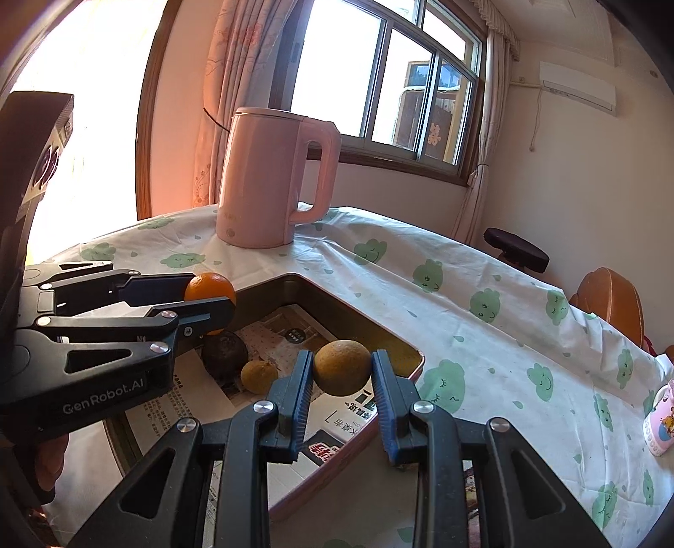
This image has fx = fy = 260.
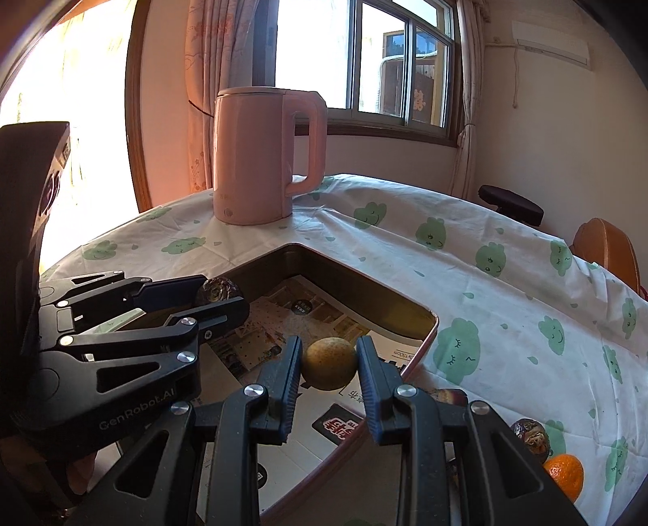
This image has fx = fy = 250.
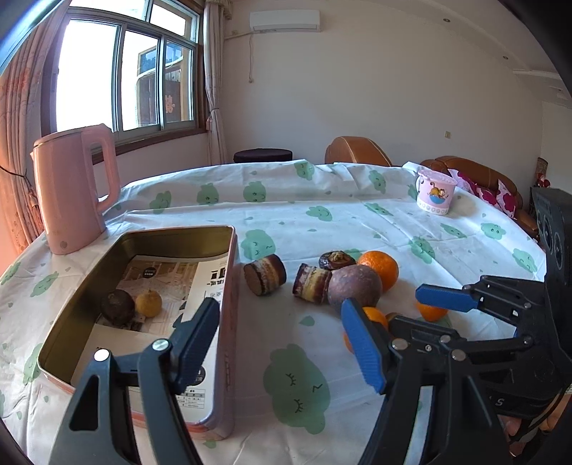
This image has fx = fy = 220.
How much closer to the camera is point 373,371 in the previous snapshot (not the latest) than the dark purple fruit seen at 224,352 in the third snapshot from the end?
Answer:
8.5 cm
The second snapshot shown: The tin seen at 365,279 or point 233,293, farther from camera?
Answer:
the tin seen at 365,279
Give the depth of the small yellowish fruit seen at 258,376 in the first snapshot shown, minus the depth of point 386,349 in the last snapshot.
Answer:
9.3 cm
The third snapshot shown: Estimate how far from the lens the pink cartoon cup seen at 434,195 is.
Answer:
38.1 cm
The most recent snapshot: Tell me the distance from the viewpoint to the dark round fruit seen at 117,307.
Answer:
15.2 cm
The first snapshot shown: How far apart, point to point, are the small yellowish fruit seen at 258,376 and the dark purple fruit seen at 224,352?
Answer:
3.3 cm
